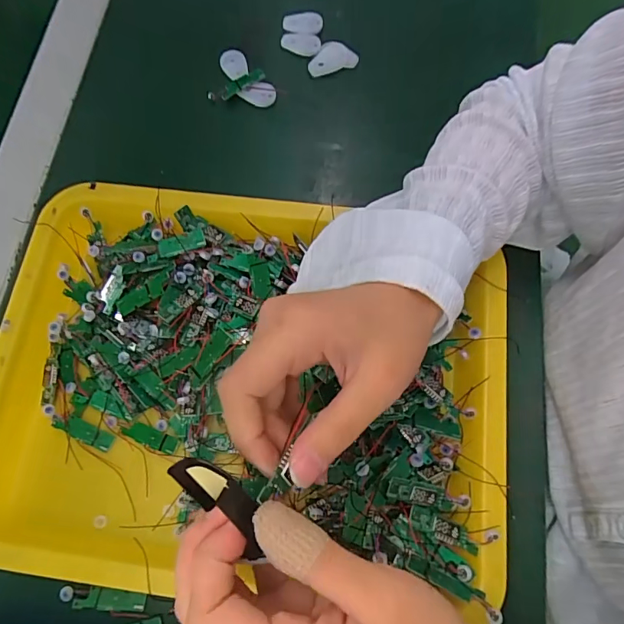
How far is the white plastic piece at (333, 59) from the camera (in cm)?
39.5
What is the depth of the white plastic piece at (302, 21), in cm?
41.1
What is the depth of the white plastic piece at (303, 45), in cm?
40.2
